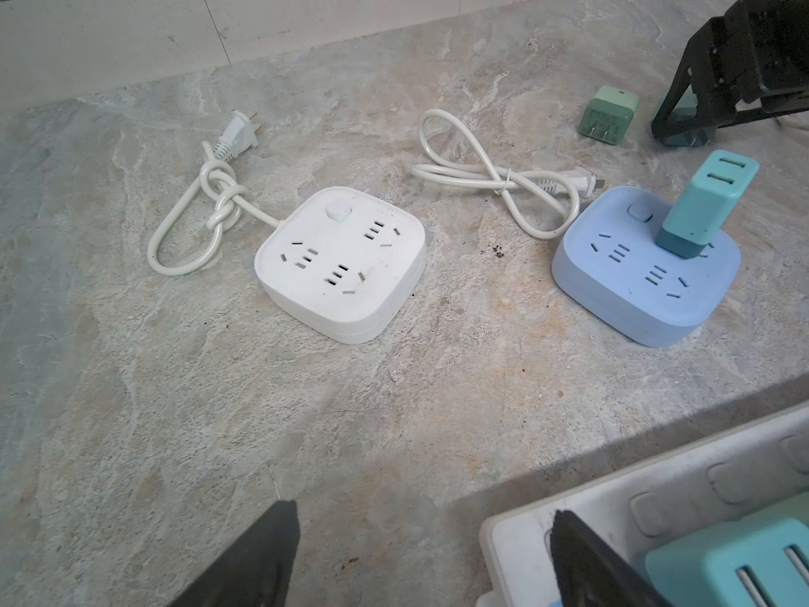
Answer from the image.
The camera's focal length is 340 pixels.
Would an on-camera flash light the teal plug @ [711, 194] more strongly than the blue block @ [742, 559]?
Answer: no
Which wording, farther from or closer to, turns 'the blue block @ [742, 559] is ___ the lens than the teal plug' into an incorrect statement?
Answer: farther from
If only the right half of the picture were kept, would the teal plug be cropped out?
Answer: no
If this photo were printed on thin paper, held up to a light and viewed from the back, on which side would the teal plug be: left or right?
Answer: left
